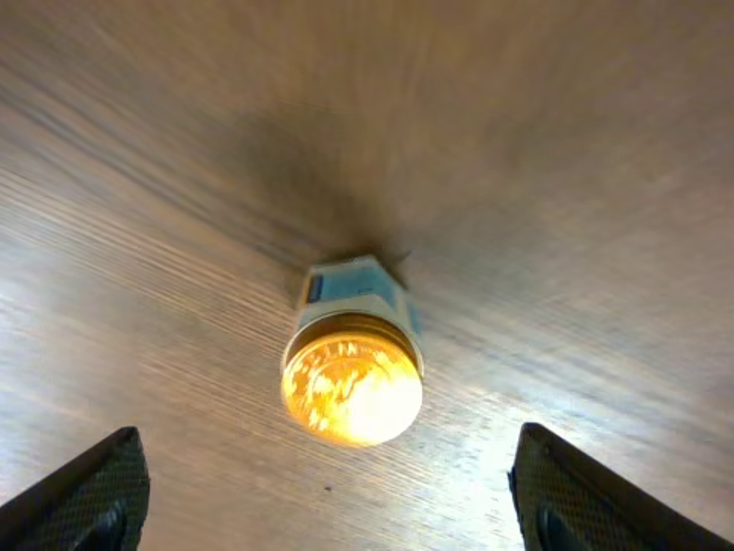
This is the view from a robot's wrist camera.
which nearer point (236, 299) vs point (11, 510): point (11, 510)
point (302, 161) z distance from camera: 0.161 meters
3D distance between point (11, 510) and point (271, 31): 0.134 meters
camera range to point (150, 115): 0.154 meters
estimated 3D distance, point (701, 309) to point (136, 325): 0.209 meters
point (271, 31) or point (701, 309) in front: point (271, 31)
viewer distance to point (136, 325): 0.185 meters
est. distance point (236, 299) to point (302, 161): 0.057 meters
